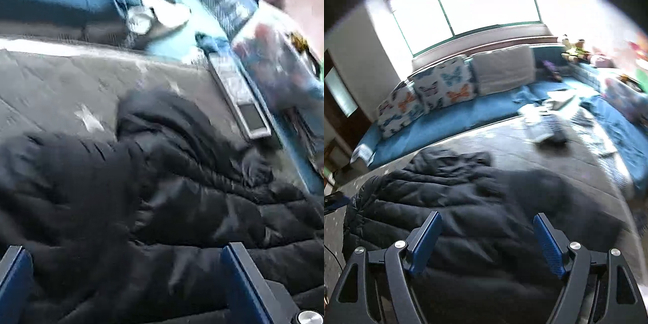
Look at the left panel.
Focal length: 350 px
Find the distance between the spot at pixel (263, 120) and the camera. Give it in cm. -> 61.7 centimeters
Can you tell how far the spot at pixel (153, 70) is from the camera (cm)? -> 53.7 centimeters
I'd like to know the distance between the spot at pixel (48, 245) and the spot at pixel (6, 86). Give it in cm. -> 22.6 centimeters
